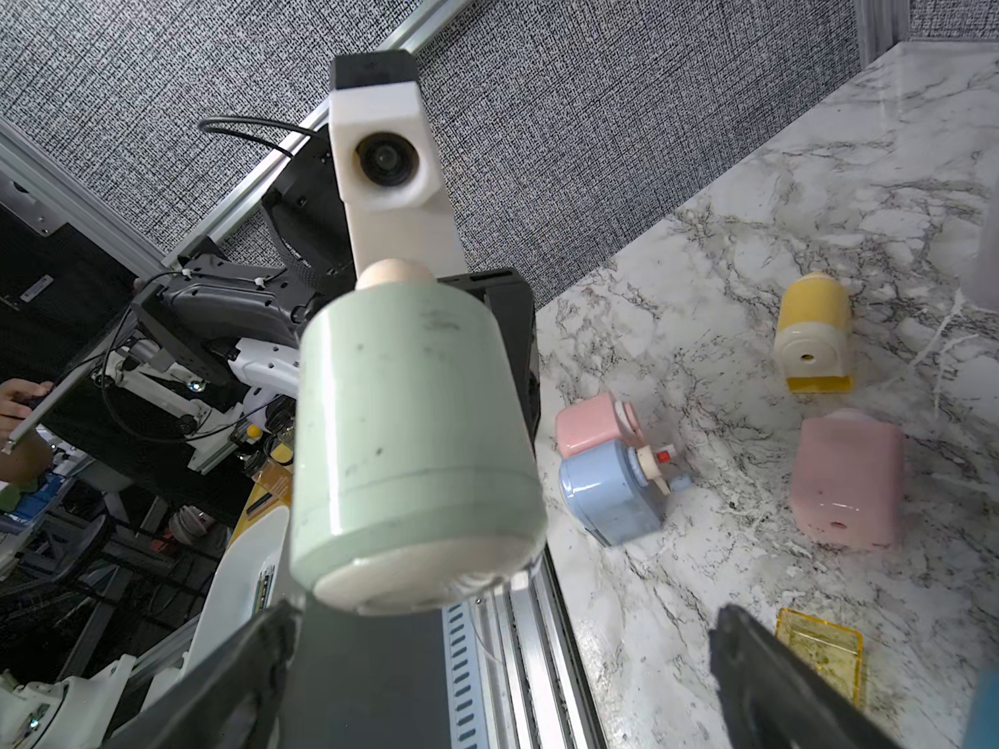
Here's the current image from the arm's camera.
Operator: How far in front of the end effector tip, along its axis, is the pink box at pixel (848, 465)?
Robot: Still 16.9 centimetres.
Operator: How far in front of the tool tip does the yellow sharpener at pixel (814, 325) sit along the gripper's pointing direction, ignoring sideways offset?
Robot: 26.7 centimetres or so.
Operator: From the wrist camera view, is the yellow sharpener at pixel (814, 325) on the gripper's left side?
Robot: no
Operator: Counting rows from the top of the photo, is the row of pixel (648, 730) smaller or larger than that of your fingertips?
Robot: The row number is larger for pixel (648, 730).
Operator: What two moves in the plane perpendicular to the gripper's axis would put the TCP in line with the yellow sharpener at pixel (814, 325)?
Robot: The gripper should go 24.1 centimetres to the right and 2.8 centimetres down.
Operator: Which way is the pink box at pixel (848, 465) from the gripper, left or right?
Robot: My answer: right.
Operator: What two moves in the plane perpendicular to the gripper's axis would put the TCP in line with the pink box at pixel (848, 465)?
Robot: To center the pink box at pixel (848, 465) on the tool axis, the gripper moves 21.9 centimetres to the right and 8.1 centimetres down.
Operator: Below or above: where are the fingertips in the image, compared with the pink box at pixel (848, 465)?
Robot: The fingertips appear below the pink box at pixel (848, 465) in the image.
